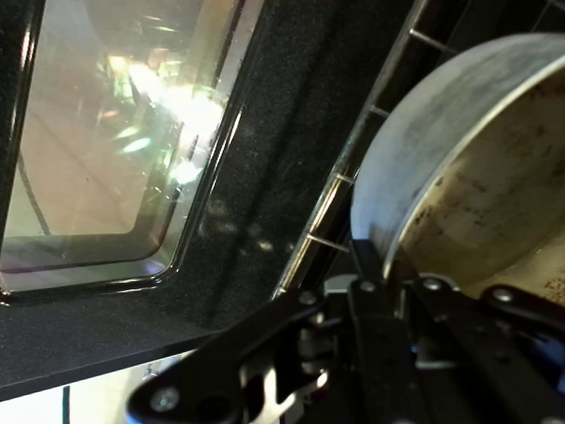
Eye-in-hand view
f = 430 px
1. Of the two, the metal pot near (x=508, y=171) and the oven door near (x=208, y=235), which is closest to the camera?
the metal pot
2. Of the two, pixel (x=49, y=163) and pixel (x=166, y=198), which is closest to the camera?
pixel (x=49, y=163)
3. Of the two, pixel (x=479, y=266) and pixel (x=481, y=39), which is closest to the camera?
pixel (x=479, y=266)
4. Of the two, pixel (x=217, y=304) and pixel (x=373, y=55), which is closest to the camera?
pixel (x=373, y=55)
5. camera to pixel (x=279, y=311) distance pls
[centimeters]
11.3cm
